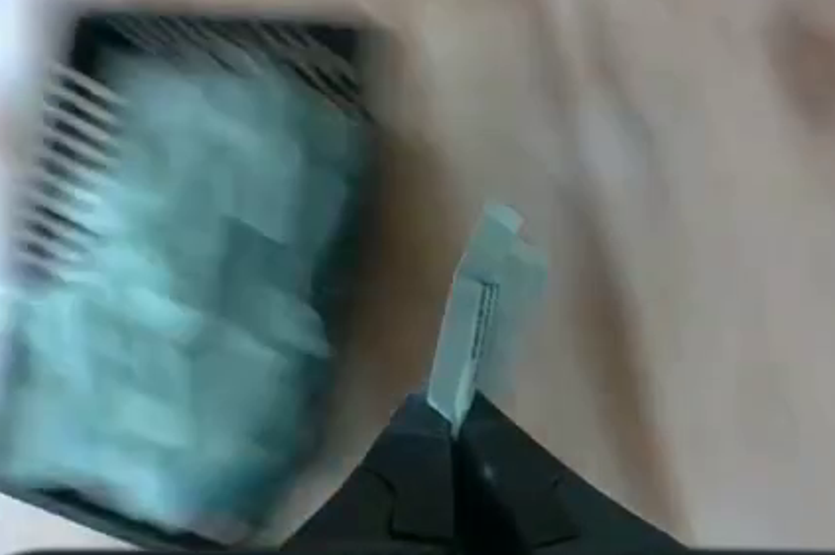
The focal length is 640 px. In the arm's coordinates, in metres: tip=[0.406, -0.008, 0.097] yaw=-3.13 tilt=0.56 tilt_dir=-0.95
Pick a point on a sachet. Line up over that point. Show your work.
Sachet: at (453, 390)
Going straight down, the gripper lands at: (529, 402)
Error right in the picture ≈ 0.002 m
Error up in the picture ≈ 0.006 m
Picture right, in the arm's axes = (cos(yaw), sin(yaw)) = (cos(-3.13), sin(-3.13)) = (-1.000, -0.012)
Picture up, in the arm's axes = (-sin(yaw), cos(yaw)) = (0.012, -1.000)
Move = error right × picture right + error up × picture up = 0.002 × (-1.000, -0.012) + 0.006 × (0.012, -1.000) = (-0.002, -0.006) m
New position = tip + move = (0.406, -0.008) + (-0.002, -0.006) = (0.404, -0.014) m
Length of the move = √((-0.002)² + (-0.006)²) = 0.006 m
Lined up before the move (within 0.02 m)? 0.006 < 0.02, so yes
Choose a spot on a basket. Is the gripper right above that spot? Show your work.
Basket: at (186, 308)
Going straight down, the gripper lands at: (529, 402)
Error right in the picture ≈ -0.080 m
Error up in the picture ≈ 0.026 m
Picture right, in the arm's axes = (cos(yaw), sin(yaw)) = (cos(-3.13), sin(-3.13)) = (-1.000, -0.012)
Picture up, in the arm's axes = (-sin(yaw), cos(yaw)) = (0.012, -1.000)
Move = error right × picture right + error up × picture up = -0.080 × (-1.000, -0.012) + 0.026 × (0.012, -1.000) = (0.080, -0.025) m
New position = tip + move = (0.406, -0.008) + (0.080, -0.025) = (0.486, -0.033) m
Length of the move = √(0.080² + (-0.025)²) = 0.084 m
Lined up (within 0.02 m)? 0.084 ≥ 0.02, so no
